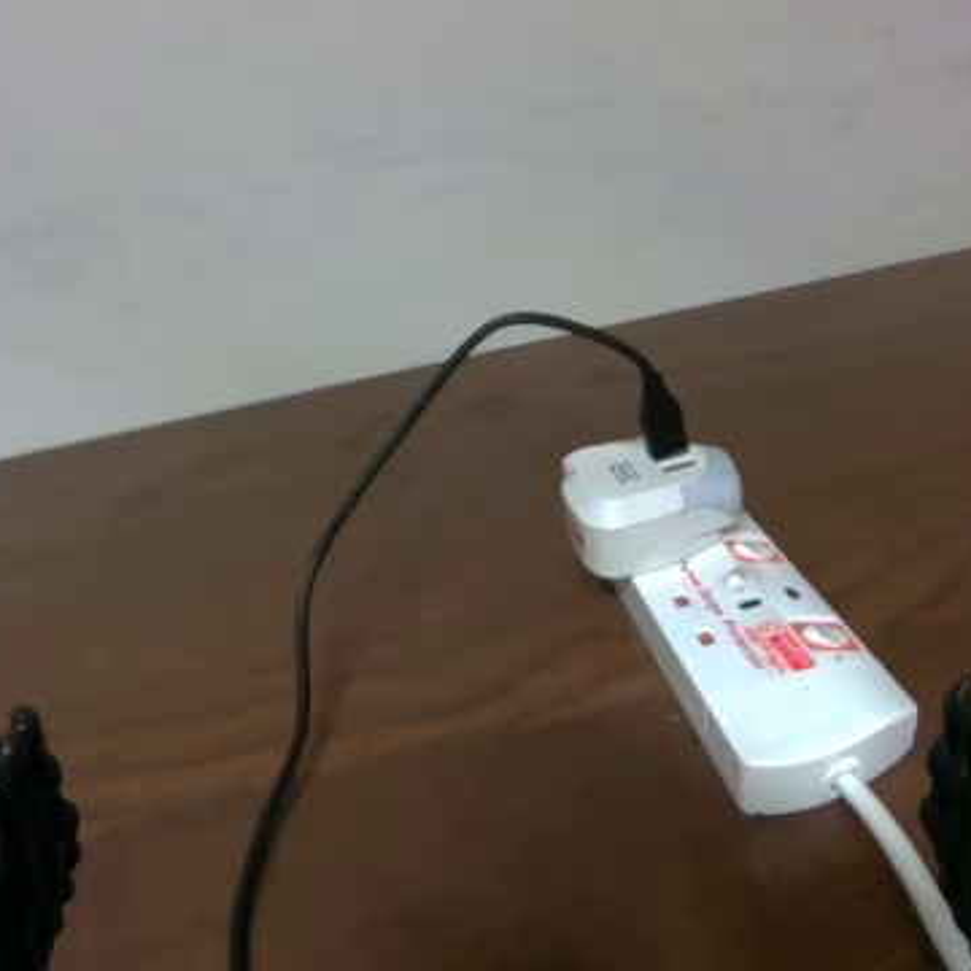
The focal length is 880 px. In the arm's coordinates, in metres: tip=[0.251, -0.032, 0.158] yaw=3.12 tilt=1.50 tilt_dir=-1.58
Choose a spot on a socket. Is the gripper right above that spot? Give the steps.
Socket: pixel (770, 662)
Where the gripper would land: below the picture
Error right in the picture: about 0.078 m
Error up in the picture: about 0.167 m
Picture right, in the arm's axes = (cos(yaw), sin(yaw)) = (cos(3.12), sin(3.12)) = (-1.000, 0.022)
Picture up, in the arm's axes = (-sin(yaw), cos(yaw)) = (-0.022, -1.000)
Move = error right * picture right + error up * picture up = 0.078 * (-1.000, 0.022) + 0.167 * (-0.022, -1.000) = (-0.082, -0.165) m
Goal = tip + move = (0.251, -0.032) + (-0.082, -0.165) = (0.169, -0.197) m
Length of the move = sqrt((-0.082)^2 + (-0.165)^2) = 0.184 m
Lined up (within 0.02 m)? 0.184 >= 0.02, so no
